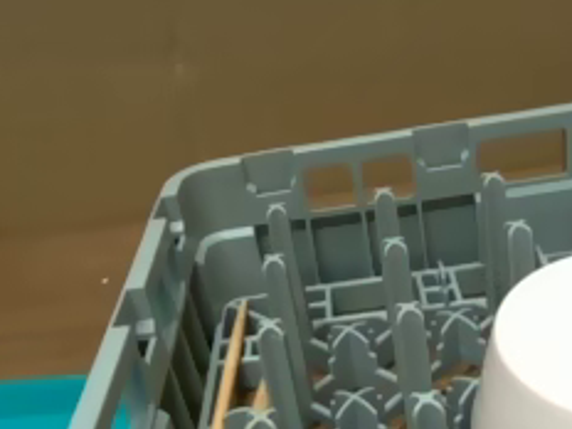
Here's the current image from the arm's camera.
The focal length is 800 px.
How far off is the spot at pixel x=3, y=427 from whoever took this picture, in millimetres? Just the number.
419
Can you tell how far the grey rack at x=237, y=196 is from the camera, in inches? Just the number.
17.4
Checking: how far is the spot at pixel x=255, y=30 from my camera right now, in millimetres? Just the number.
580
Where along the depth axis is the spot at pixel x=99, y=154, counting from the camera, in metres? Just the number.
0.632
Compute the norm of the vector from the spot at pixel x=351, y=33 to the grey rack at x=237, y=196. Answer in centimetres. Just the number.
19.3
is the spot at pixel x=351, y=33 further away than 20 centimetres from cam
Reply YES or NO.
YES
